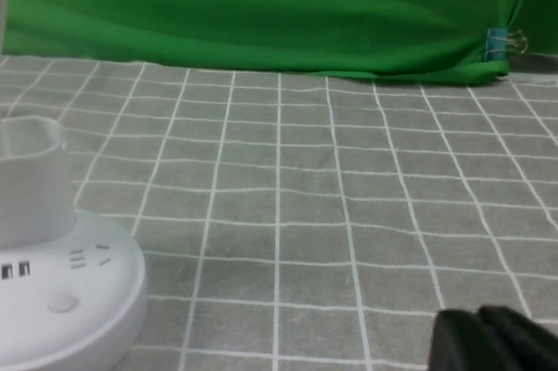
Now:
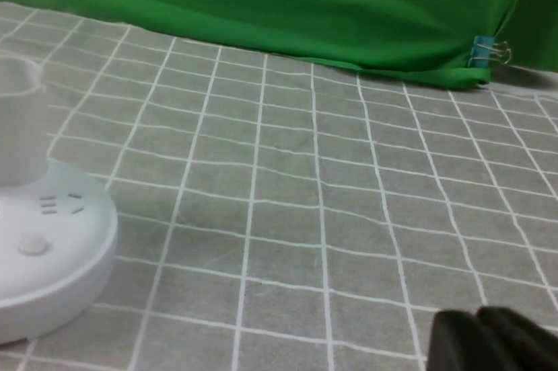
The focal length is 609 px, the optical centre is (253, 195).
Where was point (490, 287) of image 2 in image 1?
[528, 287]
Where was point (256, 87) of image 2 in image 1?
[273, 108]
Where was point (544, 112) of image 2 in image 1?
out of view
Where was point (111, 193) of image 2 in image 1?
[138, 236]
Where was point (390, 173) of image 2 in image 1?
[415, 180]
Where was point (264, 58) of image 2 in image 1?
[278, 77]
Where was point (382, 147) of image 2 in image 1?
[405, 154]
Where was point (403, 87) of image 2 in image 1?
[421, 89]
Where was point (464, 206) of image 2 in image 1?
[494, 206]
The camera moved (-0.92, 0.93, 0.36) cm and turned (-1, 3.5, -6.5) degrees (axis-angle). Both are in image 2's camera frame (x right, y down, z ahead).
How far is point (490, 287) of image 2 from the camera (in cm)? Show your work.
In image 1: (528, 287)
Lens distortion: small
Without the rotation = (528, 287) rotated by (1, -3.5, 6.5) degrees = (473, 302)
Shift in x = 473 - 490 = -17 px
Pixels from centre = 473 - 253 = 220 px
Depth = (focal length * move right - pixels from centre * move ahead) / shift = (609 * (-0.92) - 220 * 0.36) / (-17) = (-560.28 - 79.2) / (-17) = -639.48 / (-17) = 37.6 cm
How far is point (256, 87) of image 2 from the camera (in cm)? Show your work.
In image 1: (273, 108)
Lens distortion: small
Without the rotation = (273, 108) rotated by (1, -3.5, 6.5) degrees = (246, 98)
Shift in y = 98 - 87 = 11 px
Pixels from centre = 98 - 195 = -97 px
Depth = (focal length * move down - pixels from centre * move ahead) / shift = (609 * 0.93 - (-97) * 0.36) / 11 = (566.37 - (-34.92)) / 11 = 601.29 / 11 = 54.7 cm
